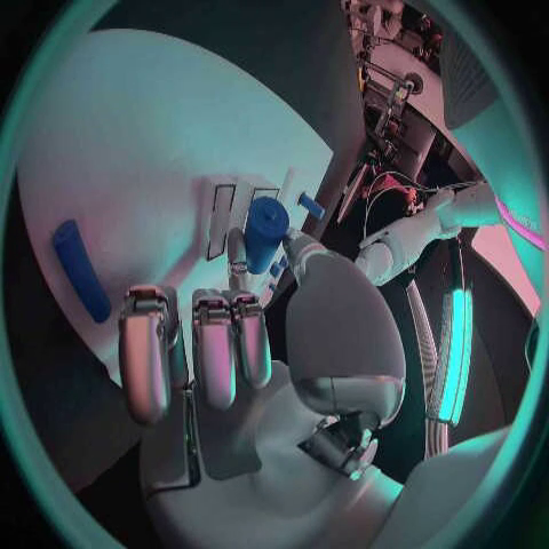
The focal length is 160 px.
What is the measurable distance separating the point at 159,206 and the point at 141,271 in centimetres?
4.1

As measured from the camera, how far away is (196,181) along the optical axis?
0.09m

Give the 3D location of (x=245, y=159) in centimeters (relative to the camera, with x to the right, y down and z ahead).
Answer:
(-2.1, -7.7, 11.4)

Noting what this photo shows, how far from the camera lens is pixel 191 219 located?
10.4 cm

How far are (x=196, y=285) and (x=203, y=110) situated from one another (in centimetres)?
12.5

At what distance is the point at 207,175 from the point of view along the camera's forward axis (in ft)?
0.31

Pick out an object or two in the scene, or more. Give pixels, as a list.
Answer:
- blue cylinder [265, 228]

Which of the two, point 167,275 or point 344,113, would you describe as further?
point 344,113

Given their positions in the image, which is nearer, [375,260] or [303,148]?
[303,148]

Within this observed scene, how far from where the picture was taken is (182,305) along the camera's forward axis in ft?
0.47

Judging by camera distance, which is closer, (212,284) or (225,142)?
(225,142)

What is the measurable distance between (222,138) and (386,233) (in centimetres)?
44.3

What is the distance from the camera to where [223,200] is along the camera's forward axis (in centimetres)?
10.6

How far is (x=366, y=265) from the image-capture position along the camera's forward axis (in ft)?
1.11

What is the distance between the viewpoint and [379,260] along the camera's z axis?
1.082 ft

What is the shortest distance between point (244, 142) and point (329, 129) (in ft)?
0.63

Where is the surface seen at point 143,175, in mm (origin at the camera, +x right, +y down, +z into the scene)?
(-70, -44, 60)

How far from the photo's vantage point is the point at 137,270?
0.08 meters
